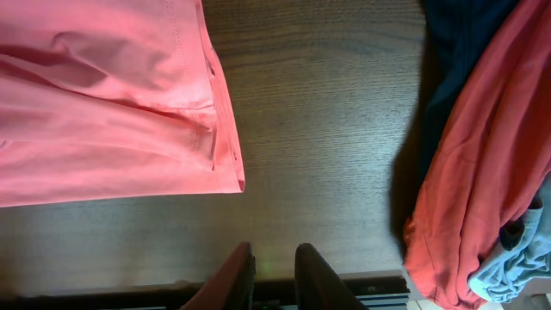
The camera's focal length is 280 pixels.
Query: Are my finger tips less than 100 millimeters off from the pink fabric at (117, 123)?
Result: Nope.
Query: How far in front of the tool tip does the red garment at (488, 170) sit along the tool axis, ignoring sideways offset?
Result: Counting only the direction the gripper points, the red garment at (488, 170) is ahead of the jaw tips by 13.0 centimeters.
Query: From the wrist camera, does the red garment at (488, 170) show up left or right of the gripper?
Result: For alignment with the red garment at (488, 170), the direction of travel is right.
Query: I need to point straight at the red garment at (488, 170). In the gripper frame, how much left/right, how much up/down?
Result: To center the red garment at (488, 170) on the tool axis, the gripper moves 17.6 centimeters right and 3.6 centimeters down.
